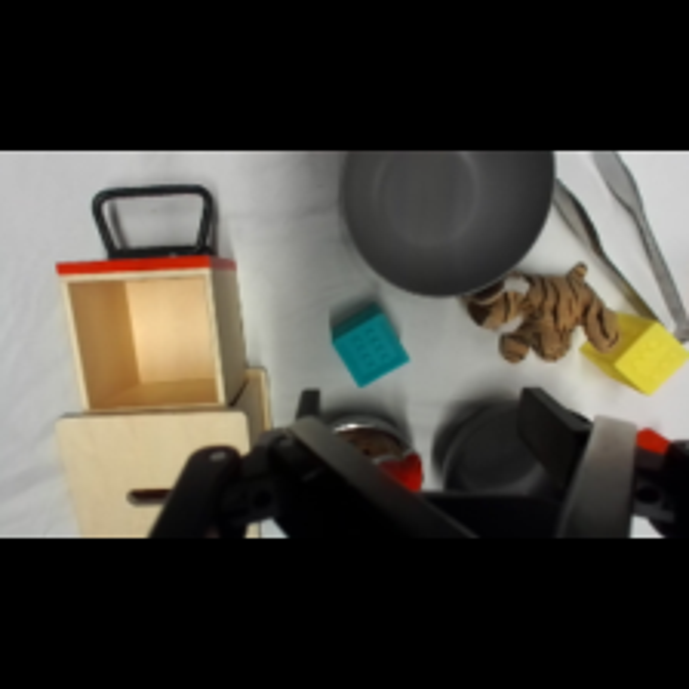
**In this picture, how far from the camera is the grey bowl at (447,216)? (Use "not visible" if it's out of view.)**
37.1 centimeters.

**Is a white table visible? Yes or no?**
Yes.

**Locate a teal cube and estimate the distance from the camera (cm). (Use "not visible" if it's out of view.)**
(370,342), 35.6 centimeters

